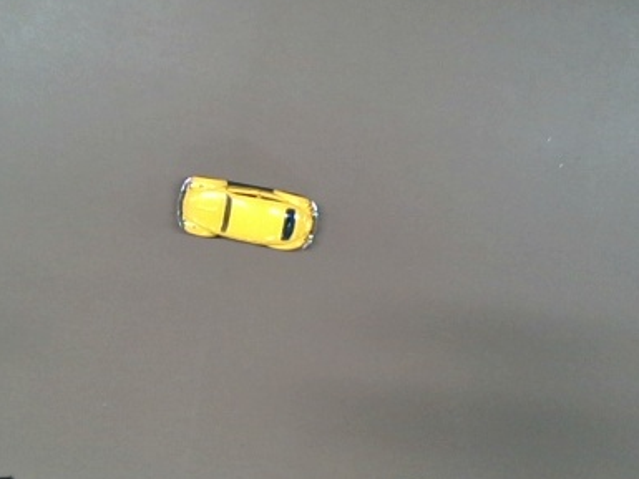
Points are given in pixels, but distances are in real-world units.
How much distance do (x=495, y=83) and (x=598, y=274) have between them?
0.18 meters

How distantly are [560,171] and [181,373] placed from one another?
1.184ft

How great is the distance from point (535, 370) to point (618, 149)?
19.6cm

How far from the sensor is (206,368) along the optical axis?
55.4 cm

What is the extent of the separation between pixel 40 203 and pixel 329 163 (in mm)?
244

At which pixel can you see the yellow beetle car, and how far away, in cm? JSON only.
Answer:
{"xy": [244, 216], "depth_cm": 50.0}

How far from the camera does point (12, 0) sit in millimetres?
495

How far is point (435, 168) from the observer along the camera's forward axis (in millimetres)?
540

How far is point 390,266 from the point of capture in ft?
1.81

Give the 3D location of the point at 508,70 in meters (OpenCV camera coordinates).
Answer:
(0.149, -0.134, 0.532)

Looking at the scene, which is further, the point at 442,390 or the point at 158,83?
the point at 442,390

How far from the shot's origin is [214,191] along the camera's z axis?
0.50 metres

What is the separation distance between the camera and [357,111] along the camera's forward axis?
0.53 m

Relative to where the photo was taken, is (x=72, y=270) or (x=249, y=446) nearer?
(x=72, y=270)

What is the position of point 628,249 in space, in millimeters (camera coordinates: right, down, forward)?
(256, 9, 562)

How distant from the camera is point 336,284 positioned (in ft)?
1.81

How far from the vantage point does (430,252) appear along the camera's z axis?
1.809 feet
